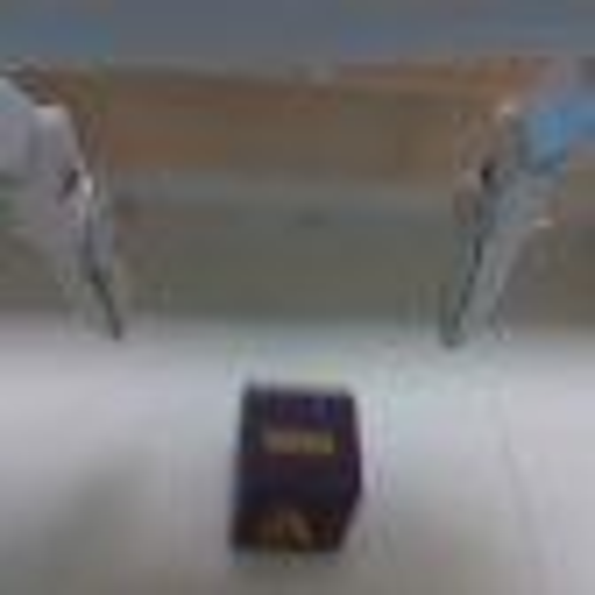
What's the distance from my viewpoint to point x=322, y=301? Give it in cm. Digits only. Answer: 29.1
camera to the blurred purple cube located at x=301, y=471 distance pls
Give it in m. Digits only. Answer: 0.208
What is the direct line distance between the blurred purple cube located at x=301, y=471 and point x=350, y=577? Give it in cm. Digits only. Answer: 4.7
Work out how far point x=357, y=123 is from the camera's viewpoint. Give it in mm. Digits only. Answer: 209
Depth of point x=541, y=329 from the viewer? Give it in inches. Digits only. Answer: 11.7
